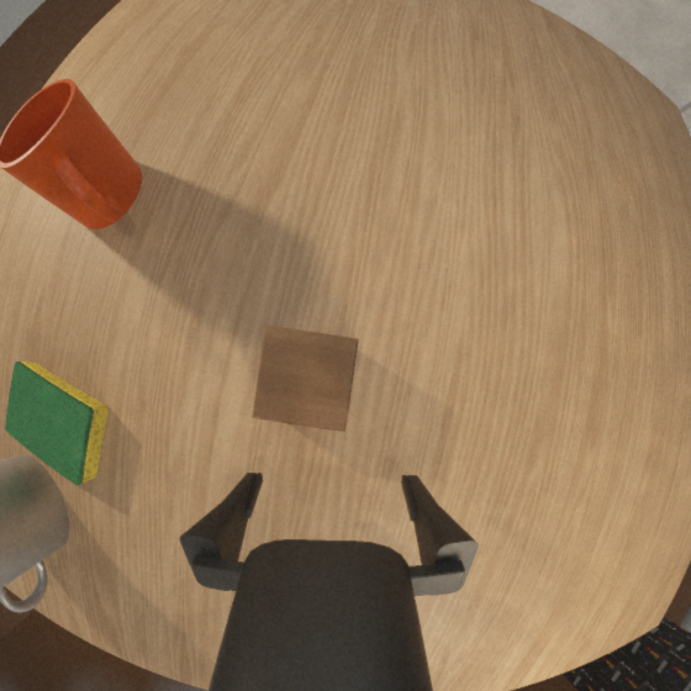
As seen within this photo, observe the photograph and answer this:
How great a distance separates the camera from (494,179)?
235 mm

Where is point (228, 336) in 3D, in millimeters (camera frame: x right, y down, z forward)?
(-76, -6, 207)

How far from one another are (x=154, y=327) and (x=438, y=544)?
21.2cm

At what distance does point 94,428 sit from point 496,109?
44.0cm

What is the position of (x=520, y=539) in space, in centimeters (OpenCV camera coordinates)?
(14.5, 16.1, 21.4)

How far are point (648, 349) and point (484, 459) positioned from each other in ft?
0.749

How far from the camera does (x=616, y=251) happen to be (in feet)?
0.803

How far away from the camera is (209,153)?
0.707ft

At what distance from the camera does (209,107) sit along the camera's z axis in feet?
0.718

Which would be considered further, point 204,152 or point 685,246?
point 685,246

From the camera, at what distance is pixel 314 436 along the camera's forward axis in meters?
0.207

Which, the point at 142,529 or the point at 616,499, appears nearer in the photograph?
the point at 142,529

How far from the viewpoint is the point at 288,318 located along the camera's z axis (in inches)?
8.33

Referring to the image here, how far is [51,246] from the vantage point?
198 millimetres

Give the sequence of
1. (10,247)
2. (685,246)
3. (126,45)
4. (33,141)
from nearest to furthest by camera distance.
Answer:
1. (33,141)
2. (10,247)
3. (126,45)
4. (685,246)

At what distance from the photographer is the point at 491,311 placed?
22.5 centimetres

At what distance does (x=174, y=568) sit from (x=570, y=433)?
335 millimetres
